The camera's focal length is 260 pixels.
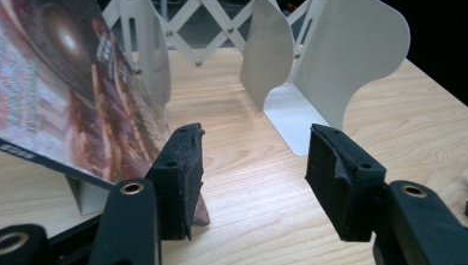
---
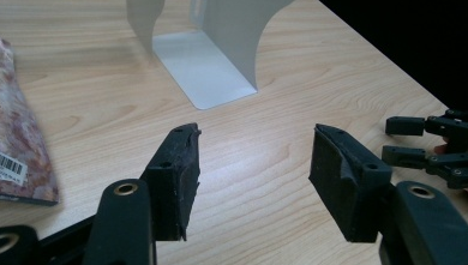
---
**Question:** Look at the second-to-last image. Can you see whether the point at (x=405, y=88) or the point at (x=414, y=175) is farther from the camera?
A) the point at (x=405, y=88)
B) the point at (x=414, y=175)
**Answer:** A

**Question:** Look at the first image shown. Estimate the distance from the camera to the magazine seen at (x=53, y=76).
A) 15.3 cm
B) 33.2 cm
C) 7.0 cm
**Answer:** A

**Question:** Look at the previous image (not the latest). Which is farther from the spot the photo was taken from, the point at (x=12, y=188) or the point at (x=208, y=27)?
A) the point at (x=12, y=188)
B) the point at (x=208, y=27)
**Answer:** B

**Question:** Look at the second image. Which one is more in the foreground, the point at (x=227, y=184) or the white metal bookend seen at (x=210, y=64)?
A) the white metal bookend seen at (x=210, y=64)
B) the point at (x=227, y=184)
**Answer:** B

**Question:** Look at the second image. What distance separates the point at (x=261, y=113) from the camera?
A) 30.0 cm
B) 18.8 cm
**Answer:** A

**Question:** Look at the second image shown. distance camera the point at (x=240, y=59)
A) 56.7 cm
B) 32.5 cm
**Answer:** B

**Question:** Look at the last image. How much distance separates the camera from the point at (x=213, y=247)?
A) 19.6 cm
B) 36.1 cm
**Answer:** A

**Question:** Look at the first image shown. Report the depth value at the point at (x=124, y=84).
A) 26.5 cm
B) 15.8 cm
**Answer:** A

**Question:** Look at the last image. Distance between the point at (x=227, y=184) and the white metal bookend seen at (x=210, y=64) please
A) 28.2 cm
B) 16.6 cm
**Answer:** B

